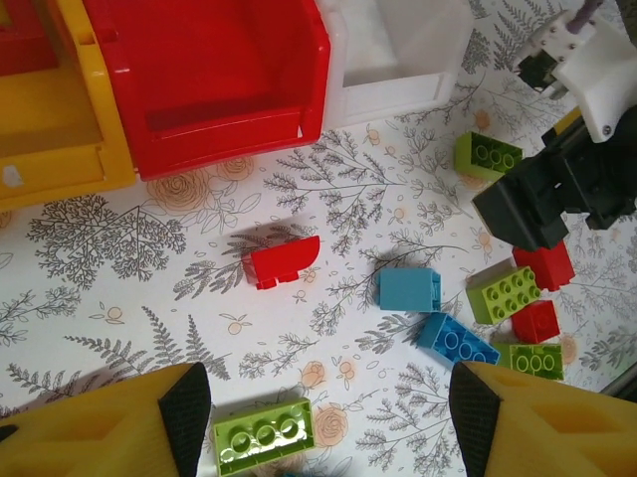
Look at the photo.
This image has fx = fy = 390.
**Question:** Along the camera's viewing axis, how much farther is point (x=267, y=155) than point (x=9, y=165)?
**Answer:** 10 cm

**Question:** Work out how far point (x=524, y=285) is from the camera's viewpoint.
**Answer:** 34 cm

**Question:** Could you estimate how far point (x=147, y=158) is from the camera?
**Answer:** 21 cm

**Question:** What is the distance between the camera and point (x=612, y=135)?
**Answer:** 23 cm

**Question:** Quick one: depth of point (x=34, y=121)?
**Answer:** 23 cm

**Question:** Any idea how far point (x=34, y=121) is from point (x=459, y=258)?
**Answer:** 33 cm

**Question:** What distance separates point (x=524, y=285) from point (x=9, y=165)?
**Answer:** 37 cm

